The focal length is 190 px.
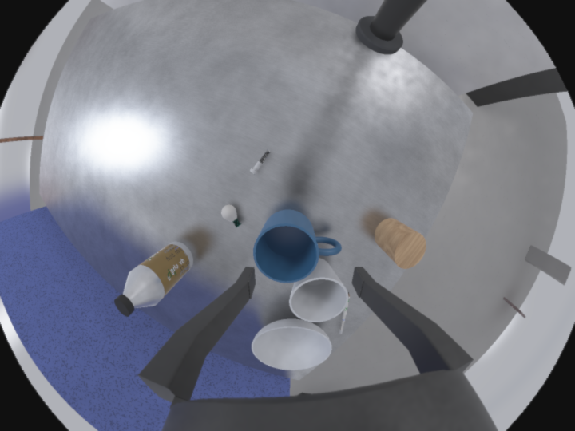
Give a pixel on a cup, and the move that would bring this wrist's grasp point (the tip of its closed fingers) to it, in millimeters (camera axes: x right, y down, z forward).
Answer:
(319, 294), offset (43, 97, 186)

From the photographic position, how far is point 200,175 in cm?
29.2

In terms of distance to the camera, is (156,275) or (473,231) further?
(473,231)

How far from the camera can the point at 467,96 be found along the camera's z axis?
0.69 meters

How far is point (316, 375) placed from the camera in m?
1.31

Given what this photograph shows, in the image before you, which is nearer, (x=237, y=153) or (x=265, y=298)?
(x=237, y=153)

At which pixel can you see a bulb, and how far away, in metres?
(230, 215), 0.282 metres

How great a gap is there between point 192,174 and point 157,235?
0.508 ft

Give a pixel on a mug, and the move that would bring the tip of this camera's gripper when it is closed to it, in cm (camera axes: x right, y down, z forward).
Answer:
[290, 247], offset (-0.7, 1.4, 19.3)

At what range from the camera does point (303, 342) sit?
0.37 m

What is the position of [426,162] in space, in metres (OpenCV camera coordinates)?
(0.247, -0.095, 0.268)

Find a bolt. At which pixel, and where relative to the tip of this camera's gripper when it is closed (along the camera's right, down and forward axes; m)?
(259, 163), offset (-0.052, -0.117, 0.156)

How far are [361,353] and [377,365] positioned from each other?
0.38m

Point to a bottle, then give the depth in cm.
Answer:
[154, 278], 21.9 cm

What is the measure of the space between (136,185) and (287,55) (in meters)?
0.37

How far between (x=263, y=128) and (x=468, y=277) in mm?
1832

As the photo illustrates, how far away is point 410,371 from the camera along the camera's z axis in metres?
1.34

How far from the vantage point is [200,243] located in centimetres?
32.2

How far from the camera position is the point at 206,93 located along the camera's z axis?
257 mm

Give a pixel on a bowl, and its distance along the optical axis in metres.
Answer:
[291,345], 0.371 metres

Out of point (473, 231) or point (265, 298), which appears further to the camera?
point (473, 231)

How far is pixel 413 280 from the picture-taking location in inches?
40.33

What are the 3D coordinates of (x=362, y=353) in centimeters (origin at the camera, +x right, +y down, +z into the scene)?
(62.8, 114.7, 121.1)
